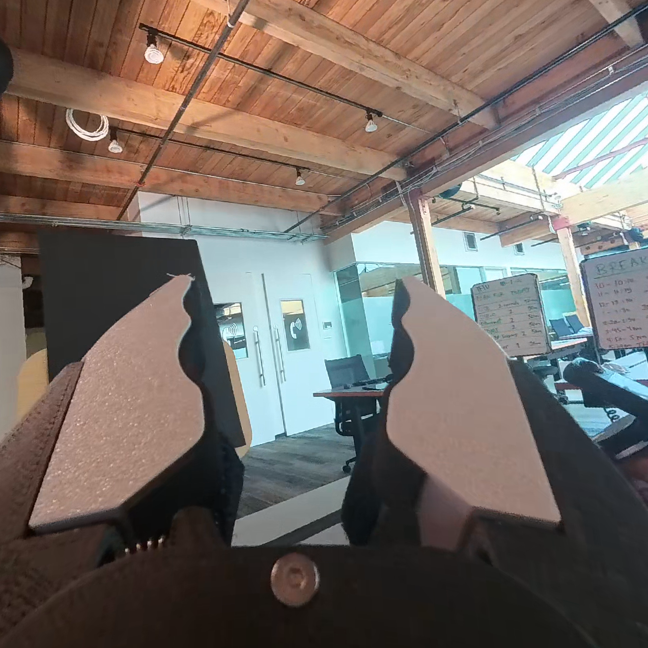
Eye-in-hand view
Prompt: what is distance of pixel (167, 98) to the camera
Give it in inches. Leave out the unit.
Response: 126.4

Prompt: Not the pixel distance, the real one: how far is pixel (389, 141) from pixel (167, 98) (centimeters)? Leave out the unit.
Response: 266.5

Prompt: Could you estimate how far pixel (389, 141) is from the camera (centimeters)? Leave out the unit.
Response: 479.0

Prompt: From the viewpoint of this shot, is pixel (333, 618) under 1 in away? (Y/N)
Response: N.

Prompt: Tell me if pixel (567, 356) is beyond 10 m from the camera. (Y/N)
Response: N.

